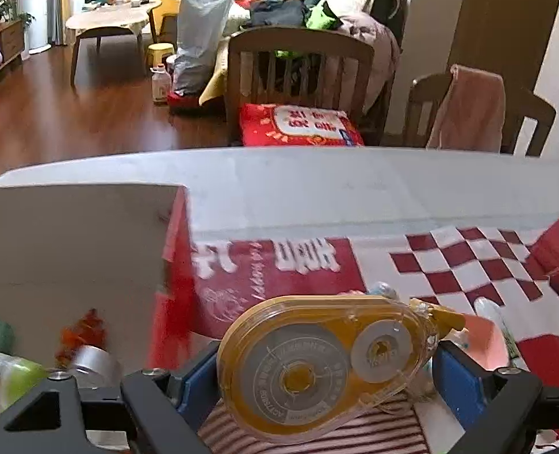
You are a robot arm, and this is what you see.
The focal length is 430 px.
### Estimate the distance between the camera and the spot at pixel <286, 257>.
Around 42.3 centimetres.

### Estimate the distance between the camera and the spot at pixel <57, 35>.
Around 382.8 centimetres.

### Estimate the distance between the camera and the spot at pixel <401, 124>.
Around 221.6 centimetres.

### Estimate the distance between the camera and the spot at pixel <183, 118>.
Around 244.6 centimetres.

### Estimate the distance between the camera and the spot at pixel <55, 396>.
Around 8.7 centimetres.

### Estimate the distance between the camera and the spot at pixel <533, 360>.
Around 31.9 centimetres.

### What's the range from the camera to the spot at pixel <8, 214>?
The camera is 32.2 centimetres from the spot at pixel <8, 214>.

